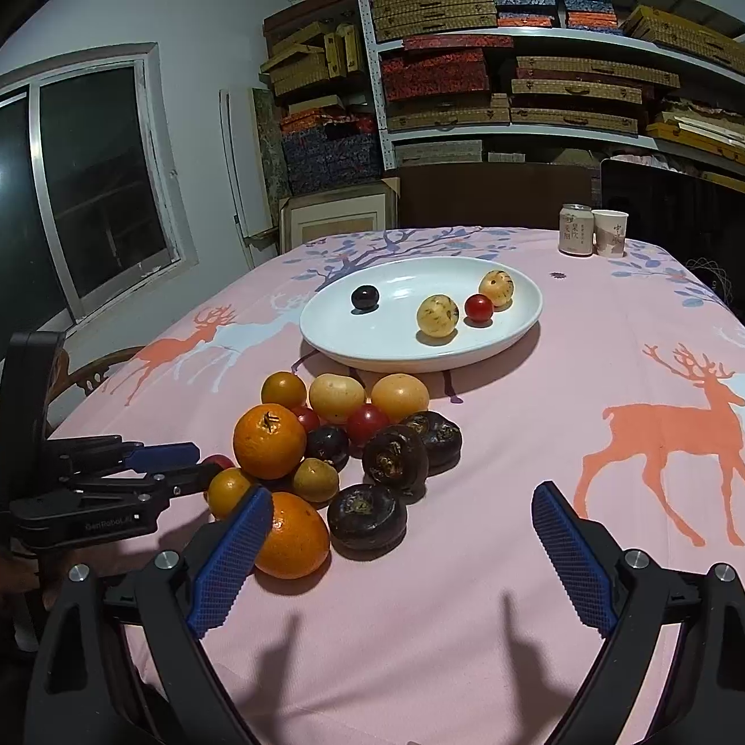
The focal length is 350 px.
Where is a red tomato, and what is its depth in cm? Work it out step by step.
Position in the image: (368, 420)
Opposite edges: (348, 436), (381, 410)
Apparent size = √((381 − 348)² + (436 − 410)²) = 42 px
Actual size ≈ 2.8 cm
Depth = focal length × actual size ÷ apparent size = 350 × 2.8 ÷ 42 = 23.3 cm
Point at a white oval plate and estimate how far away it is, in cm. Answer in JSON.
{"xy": [380, 340], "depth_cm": 35.2}
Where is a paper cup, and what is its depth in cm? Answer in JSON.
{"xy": [610, 223], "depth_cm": 49.6}
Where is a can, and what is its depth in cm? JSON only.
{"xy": [578, 220], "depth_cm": 50.9}
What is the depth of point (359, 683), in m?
0.116
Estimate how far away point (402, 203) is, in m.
1.409
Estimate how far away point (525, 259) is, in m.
0.539
